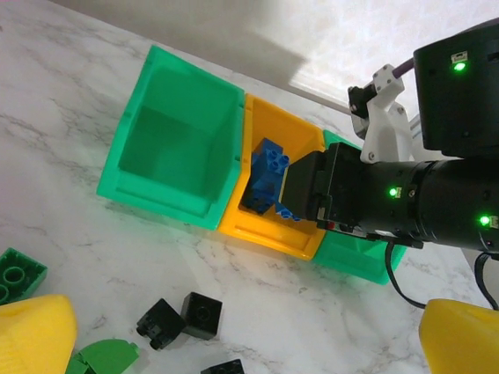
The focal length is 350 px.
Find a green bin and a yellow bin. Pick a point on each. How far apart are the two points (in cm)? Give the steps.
Green bin: pixel (172, 165), depth ≈ 40.7 cm
Yellow bin: pixel (297, 239), depth ≈ 38.5 cm
Difference across the image ≈ 16.7 cm
Depth difference = 40.7 − 38.5 = 2.2 cm
Distance = √(difference across the image² + depth difference²) = √(16.7² + 2.2²) = 16.8 cm
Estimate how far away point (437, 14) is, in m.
0.596
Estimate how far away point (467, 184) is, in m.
0.197
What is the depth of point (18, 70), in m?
0.374
